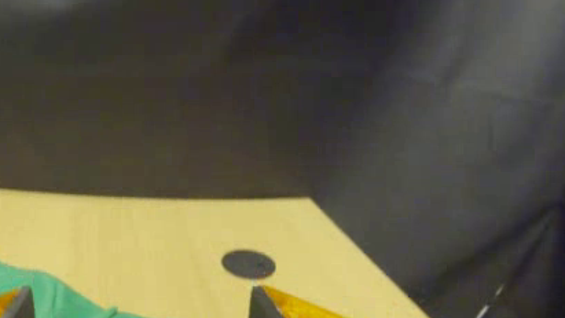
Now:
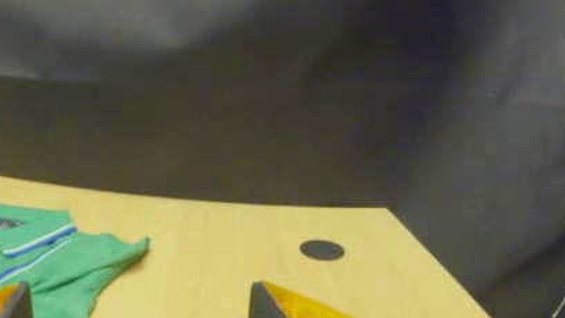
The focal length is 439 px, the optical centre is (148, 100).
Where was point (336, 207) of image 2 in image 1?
[255, 200]
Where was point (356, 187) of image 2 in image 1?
[276, 180]
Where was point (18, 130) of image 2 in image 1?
out of view
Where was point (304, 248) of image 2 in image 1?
[225, 262]
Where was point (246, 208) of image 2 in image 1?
[146, 207]
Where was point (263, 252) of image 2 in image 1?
[177, 272]
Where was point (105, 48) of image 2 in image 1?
out of view
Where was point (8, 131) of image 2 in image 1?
out of view
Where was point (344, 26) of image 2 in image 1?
out of view
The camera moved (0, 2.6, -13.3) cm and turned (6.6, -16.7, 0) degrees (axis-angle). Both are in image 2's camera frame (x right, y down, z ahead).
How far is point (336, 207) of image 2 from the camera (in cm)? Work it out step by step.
Same point in image 1: (255, 200)
Lens distortion: too large to triangulate
Depth ≈ 60.5 cm
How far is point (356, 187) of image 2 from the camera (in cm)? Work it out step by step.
Same point in image 1: (276, 180)
Lens distortion: too large to triangulate
Depth ≈ 58.7 cm
